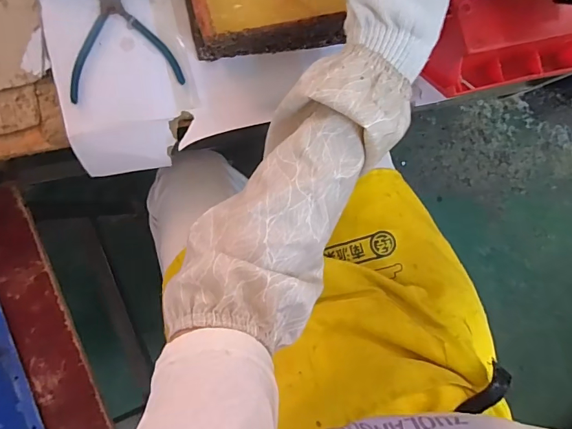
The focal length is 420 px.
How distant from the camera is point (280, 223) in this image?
0.973ft

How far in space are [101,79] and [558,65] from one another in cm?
50.1

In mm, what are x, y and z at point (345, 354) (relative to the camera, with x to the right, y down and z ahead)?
(62, 142, 457)

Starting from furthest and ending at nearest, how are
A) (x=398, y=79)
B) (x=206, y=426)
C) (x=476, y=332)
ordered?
(x=476, y=332) > (x=398, y=79) > (x=206, y=426)

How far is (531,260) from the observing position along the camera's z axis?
1318 mm

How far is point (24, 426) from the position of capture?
576 mm

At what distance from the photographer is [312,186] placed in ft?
0.988

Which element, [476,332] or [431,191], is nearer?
[476,332]

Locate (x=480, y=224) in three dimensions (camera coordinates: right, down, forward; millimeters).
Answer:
(601, 26, 1318)

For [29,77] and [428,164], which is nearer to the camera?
[29,77]

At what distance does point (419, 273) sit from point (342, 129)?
0.250 metres

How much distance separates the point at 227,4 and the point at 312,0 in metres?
0.093

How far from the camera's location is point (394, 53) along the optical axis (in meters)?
0.306

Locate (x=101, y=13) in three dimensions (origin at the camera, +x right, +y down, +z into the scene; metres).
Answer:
(-0.212, -0.232, 0.462)

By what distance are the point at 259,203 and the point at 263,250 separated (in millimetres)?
33

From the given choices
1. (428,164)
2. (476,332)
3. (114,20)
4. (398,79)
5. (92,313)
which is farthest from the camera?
(428,164)

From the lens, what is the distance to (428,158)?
1287 mm

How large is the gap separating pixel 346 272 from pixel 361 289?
0.024 m

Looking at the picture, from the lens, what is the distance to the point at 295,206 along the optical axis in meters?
0.298

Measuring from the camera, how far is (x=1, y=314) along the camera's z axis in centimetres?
59.5

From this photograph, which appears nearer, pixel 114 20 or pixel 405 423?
pixel 405 423

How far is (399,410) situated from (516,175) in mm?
1123

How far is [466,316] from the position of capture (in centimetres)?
50.8
